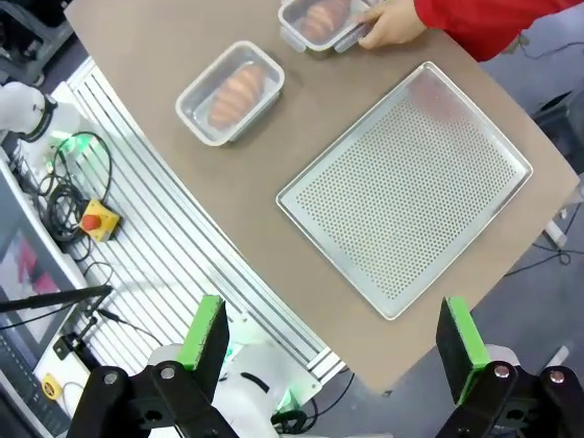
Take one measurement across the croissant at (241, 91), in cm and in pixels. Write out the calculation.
Physical span: about 14.8 cm
Edge pixels: (209, 124), (263, 70)
Span in the image = sqrt((263 - 209)^2 + (124 - 70)^2) = 76 px
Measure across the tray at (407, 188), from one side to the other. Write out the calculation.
Physical span: about 30.8 cm
Edge pixels: (350, 128), (464, 248)
Span in the image = sqrt((464 - 350)^2 + (248 - 128)^2) = 166 px
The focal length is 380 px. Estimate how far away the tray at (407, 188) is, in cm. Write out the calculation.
Distance from the camera = focal length * physical span / span in the image = 380 * 30.8 / 166 = 70.5 cm
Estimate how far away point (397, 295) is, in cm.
66.1
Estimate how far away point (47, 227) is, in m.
0.80
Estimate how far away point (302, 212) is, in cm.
67.8
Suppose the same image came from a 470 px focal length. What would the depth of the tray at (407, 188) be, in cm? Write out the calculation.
Distance from the camera = focal length * physical span / span in the image = 470 * 30.8 / 166 = 87.2 cm
